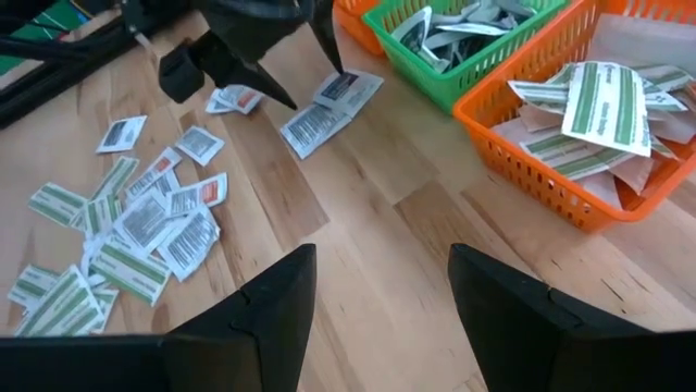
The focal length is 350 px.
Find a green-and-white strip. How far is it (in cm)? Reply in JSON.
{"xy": [66, 315], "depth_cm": 29.4}
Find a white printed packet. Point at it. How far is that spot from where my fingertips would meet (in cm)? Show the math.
Where the fingertips would meet: pixel (387, 255), depth: about 10.9 cm
White printed packet: pixel (199, 143), depth: about 35.9 cm
Forward = object depth - fingertip depth = 35.9 - 10.9 = 25.0 cm
Right of the fingertips: about -16.8 cm
Down from the fingertips: about -7.2 cm
Total distance = sqrt(forward^2 + right^2 + down^2) = sqrt(25.0^2 + (-16.8)^2 + (-7.2)^2) = 31.0 cm
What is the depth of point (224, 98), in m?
0.382
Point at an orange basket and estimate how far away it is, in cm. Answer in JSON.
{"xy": [559, 45], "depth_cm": 23.8}
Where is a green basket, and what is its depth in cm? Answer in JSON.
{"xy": [446, 86], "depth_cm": 23.7}
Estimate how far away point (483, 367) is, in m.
0.085
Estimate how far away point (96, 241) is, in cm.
33.1
